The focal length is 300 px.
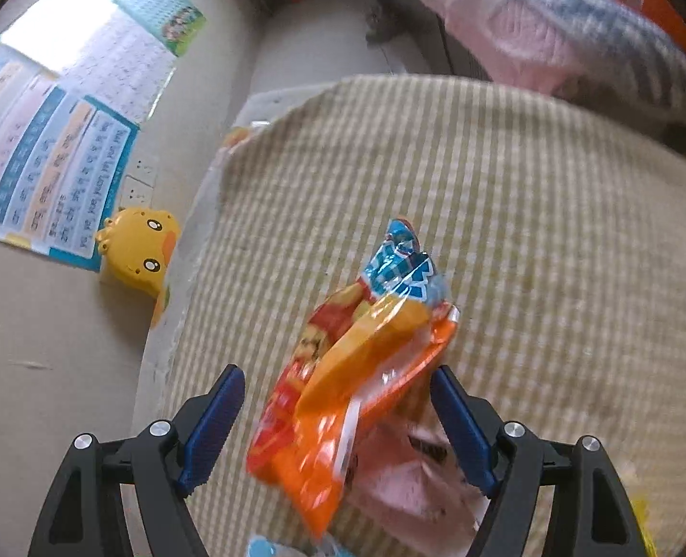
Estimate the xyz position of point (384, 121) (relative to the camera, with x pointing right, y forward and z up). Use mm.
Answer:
(32, 204, 123)

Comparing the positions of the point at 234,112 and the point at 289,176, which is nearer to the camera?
the point at 289,176

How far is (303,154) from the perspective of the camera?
0.223 metres

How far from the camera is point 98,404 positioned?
366mm

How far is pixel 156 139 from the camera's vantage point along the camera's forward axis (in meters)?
0.604

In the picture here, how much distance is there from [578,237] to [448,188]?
0.092 m

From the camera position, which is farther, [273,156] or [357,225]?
[273,156]

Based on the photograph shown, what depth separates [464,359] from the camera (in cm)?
14.9

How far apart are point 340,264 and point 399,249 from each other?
60 millimetres

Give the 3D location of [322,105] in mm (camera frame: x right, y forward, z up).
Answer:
(-18, 226, 152)

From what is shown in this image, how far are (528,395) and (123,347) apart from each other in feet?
2.098

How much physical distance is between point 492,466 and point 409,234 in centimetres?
11.2

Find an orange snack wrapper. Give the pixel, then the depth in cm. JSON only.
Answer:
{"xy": [352, 394], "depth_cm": 10.5}

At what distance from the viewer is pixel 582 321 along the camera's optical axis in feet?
0.421

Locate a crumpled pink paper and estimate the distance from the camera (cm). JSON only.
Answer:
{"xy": [415, 494], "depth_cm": 10.6}

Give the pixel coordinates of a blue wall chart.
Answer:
[36, 164]

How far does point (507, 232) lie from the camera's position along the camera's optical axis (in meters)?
0.157

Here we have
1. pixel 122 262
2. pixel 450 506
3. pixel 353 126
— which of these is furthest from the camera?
pixel 122 262

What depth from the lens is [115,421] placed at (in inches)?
15.36

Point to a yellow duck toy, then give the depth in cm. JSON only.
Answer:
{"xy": [139, 257], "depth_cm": 46.2}

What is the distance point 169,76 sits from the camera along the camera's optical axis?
2.084 ft
